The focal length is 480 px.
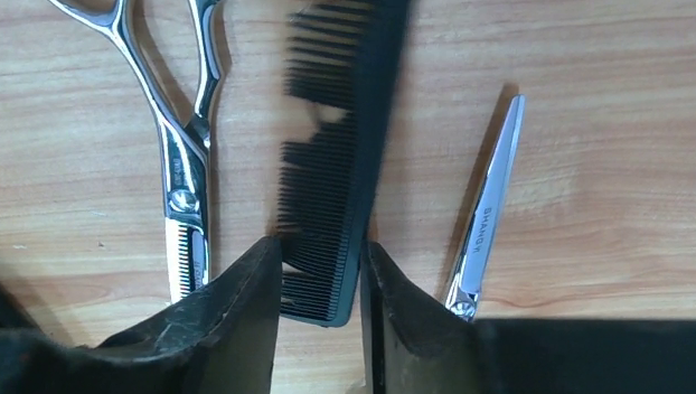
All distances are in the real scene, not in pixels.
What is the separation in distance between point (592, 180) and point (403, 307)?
0.080m

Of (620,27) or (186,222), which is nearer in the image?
(620,27)

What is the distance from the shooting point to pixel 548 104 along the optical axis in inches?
4.87

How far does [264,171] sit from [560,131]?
0.081 metres

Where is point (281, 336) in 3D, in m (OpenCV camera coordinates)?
(-0.024, 0.050, 0.174)

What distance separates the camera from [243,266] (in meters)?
0.117

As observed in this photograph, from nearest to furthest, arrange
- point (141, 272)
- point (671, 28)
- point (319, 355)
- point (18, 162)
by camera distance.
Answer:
1. point (671, 28)
2. point (18, 162)
3. point (141, 272)
4. point (319, 355)

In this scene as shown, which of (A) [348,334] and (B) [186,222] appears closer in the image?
(B) [186,222]

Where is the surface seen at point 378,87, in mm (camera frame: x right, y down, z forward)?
(8, -27, 121)

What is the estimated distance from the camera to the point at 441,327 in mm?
79

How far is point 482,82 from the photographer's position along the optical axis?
0.120m

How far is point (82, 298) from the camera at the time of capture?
0.537 feet

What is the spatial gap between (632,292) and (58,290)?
0.194 m

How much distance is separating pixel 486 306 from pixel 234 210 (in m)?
0.090

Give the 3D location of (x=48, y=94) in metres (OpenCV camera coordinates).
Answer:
(-0.078, -0.027, 0.122)

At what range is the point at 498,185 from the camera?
13.5cm

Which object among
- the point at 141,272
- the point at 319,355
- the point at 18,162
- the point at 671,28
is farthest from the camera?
the point at 319,355

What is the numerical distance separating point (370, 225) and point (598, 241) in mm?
70

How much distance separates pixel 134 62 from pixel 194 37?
0.051 feet

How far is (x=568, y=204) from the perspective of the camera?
141 millimetres

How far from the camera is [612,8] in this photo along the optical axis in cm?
11.0

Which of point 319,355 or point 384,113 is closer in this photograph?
point 384,113

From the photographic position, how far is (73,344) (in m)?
0.177
